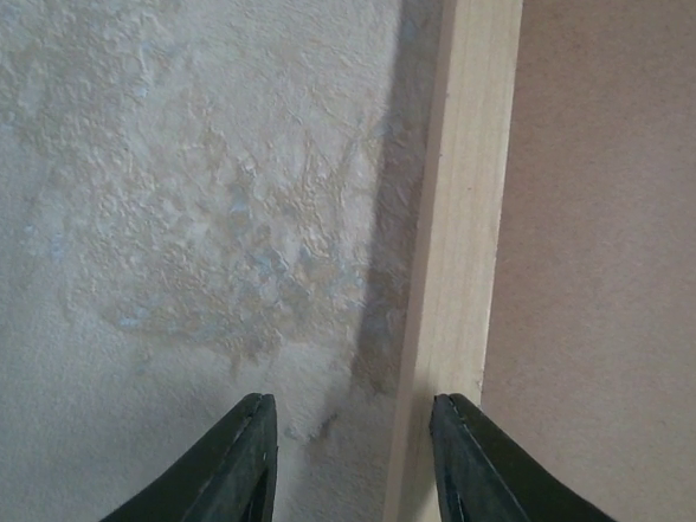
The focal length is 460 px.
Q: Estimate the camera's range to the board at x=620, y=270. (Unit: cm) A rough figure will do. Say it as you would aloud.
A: eleven centimetres
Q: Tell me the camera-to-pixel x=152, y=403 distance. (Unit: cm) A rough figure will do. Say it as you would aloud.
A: eleven centimetres
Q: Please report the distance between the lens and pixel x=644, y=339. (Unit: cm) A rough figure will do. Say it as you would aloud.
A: eleven centimetres
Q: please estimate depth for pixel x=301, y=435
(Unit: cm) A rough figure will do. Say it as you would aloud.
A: eleven centimetres
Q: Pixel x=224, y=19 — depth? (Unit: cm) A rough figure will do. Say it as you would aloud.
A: eleven centimetres
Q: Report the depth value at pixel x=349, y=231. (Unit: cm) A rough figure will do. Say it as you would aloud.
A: eleven centimetres
